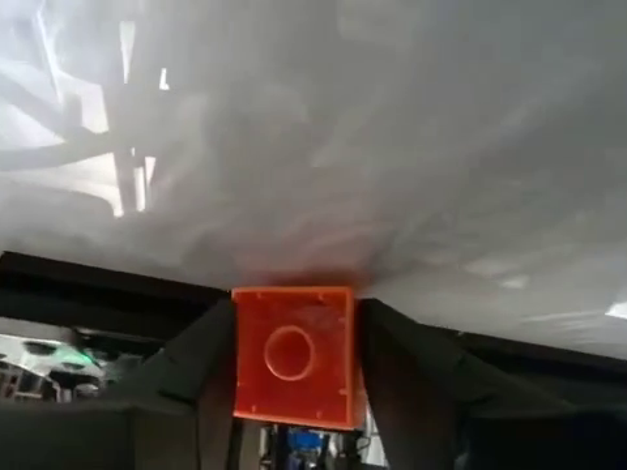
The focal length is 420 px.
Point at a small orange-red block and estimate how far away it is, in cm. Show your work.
Position in the image: (291, 355)
Edge pixels: (296, 288), (299, 425)
Apparent size = sqrt((299 - 296)**2 + (425 - 288)**2) = 137 px
True size ~ 3.0 cm
Depth = focal length * true size / apparent size = 420 * 3.0 / 137 = 9.2 cm
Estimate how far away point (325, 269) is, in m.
0.105
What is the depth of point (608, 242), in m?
0.079
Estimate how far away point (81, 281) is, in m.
0.121
